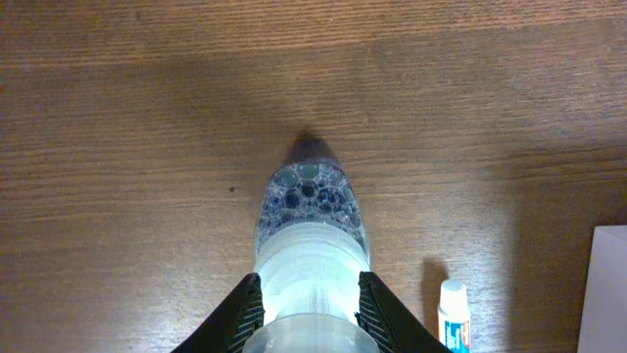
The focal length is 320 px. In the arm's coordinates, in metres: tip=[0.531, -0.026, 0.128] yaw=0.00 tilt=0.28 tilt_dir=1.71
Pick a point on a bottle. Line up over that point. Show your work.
Bottle: at (454, 312)
Spot straight below the gripper: (320, 190)
Offset right in the picture ≈ 0.095 m
Offset up in the picture ≈ -0.081 m
Picture right, in the arm's axes = (cos(yaw), sin(yaw)) = (cos(0.00), sin(0.00)) = (1.000, 0.000)
Picture up, in the arm's axes = (-sin(yaw), cos(yaw)) = (0.000, 1.000)
Move = offset right * picture right + offset up * picture up = 0.095 * (1.000, 0.000) + (-0.081) * (0.000, 1.000) = (0.095, -0.081) m
Goal = tip + move = (0.531, -0.026) + (0.095, -0.081) = (0.626, -0.107) m
Length of the move = sqrt(0.095^2 + (-0.081)^2) = 0.125 m
Already lined up (within 0.02 m)? 0.125 >= 0.02, so no
